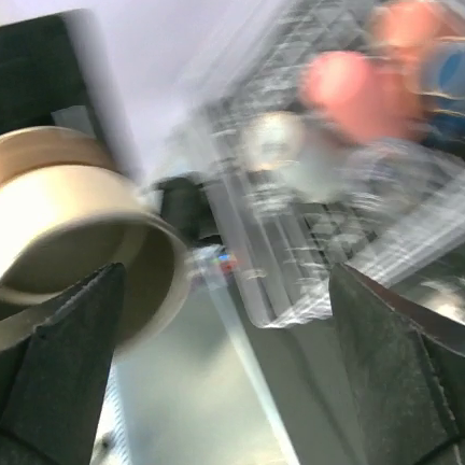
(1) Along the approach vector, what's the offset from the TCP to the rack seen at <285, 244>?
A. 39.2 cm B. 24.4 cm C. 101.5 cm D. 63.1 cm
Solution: B
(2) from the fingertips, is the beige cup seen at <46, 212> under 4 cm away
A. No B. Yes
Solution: A
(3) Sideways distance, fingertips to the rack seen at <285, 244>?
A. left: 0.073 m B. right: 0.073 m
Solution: B
